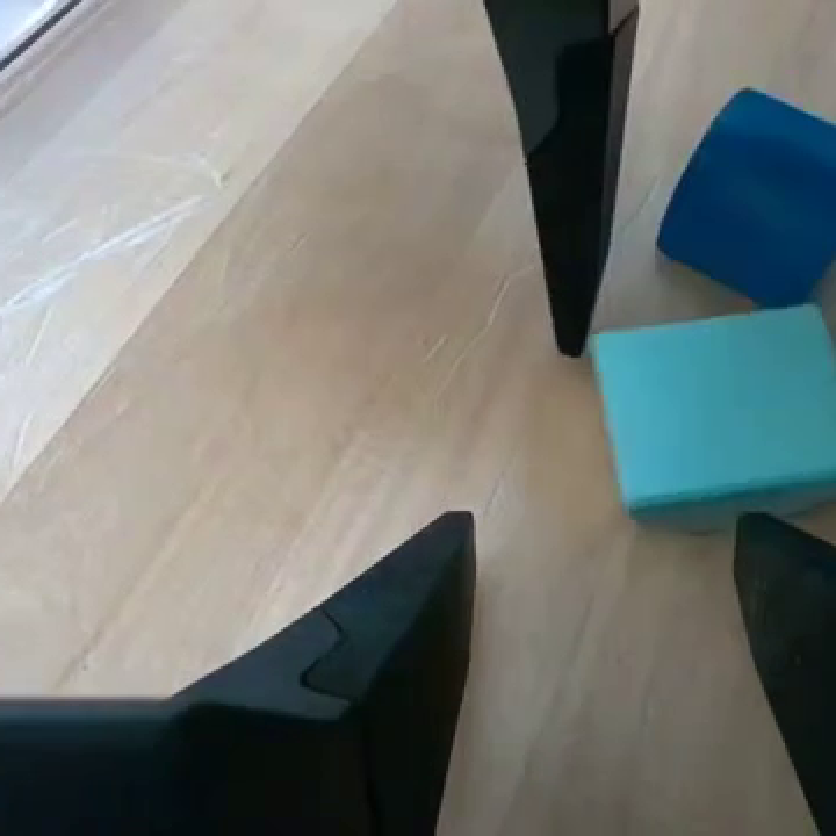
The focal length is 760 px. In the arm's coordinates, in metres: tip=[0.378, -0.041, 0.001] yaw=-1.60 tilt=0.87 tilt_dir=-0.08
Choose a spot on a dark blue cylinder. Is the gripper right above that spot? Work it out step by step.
Dark blue cylinder: pixel (774, 191)
Going straight down, the gripper lands at: (594, 572)
Gap right in the image ~ 0.029 m
Gap up in the image ~ 0.058 m
Image right, in the arm's axes = (cos(yaw), sin(yaw)) = (cos(-1.60), sin(-1.60)) = (-0.029, -1.000)
Image up, in the arm's axes = (-sin(yaw), cos(yaw)) = (1.000, -0.029)
Move = gap right * image right + gap up * image up = 0.029 * (-0.029, -1.000) + 0.058 * (1.000, -0.029) = (0.057, -0.031) m
Goal = tip + move = (0.378, -0.041) + (0.057, -0.031) = (0.435, -0.072) m
Distance to move = sqrt(0.057**2 + (-0.031)**2) = 0.065 m
Lined up (within 0.02 m)? 0.065 >= 0.02, so no
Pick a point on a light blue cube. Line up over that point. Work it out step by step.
Light blue cube: pixel (732, 414)
Going straight down, the gripper lands at: (594, 572)
Gap right in the image ~ 0.018 m
Gap up in the image ~ 0.019 m
Image right, in the arm's axes = (cos(yaw), sin(yaw)) = (cos(-1.60), sin(-1.60)) = (-0.029, -1.000)
Image up, in the arm's axes = (-sin(yaw), cos(yaw)) = (1.000, -0.029)
Move = gap right * image right + gap up * image up = 0.018 * (-0.029, -1.000) + 0.019 * (1.000, -0.029) = (0.018, -0.019) m
Goal = tip + move = (0.378, -0.041) + (0.018, -0.019) = (0.396, -0.060) m
Distance to move = sqrt(0.018**2 + (-0.019)**2) = 0.026 m
Lined up before moving (within 0.02 m)? 0.026 >= 0.02, so no
